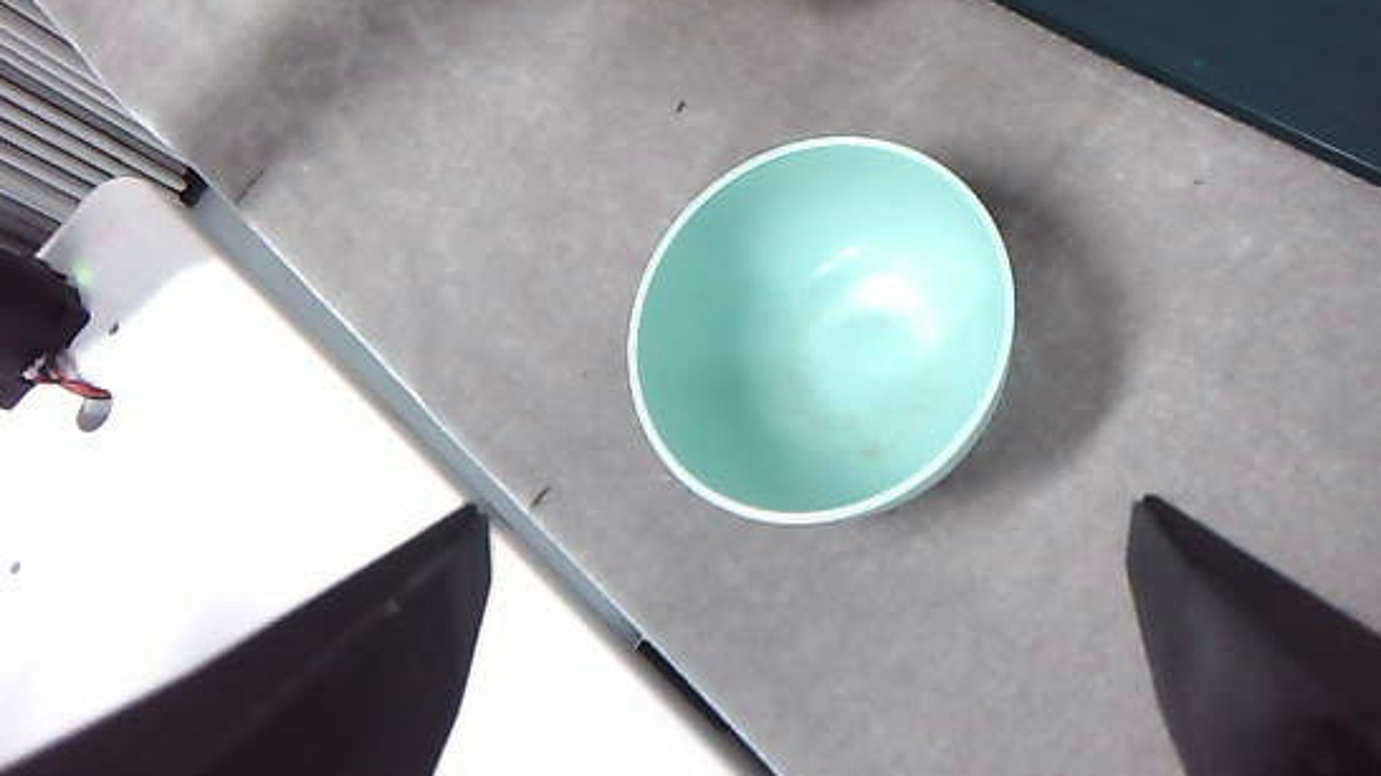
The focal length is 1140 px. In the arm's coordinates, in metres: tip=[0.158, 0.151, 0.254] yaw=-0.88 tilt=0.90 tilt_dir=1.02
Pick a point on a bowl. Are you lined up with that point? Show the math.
Bowl: pixel (820, 342)
Going straight down, the gripper lands at: (1113, 724)
Gap right in the picture ≈ -0.082 m
Gap up in the picture ≈ 0.120 m
Picture right, in the arm's axes = (cos(yaw), sin(yaw)) = (cos(-0.88), sin(-0.88)) = (0.637, -0.771)
Picture up, in the arm's axes = (-sin(yaw), cos(yaw)) = (0.771, 0.637)
Move = gap right × picture right + gap up × picture up = -0.082 × (0.637, -0.771) + 0.120 × (0.771, 0.637) = (0.040, 0.140) m
Goal = tip + move = (0.158, 0.151) + (0.040, 0.140) = (0.198, 0.291) m
Length of the move = √(0.040² + 0.140²) = 0.146 m
Lined up (within 0.02 m)? 0.146 ≥ 0.02, so no
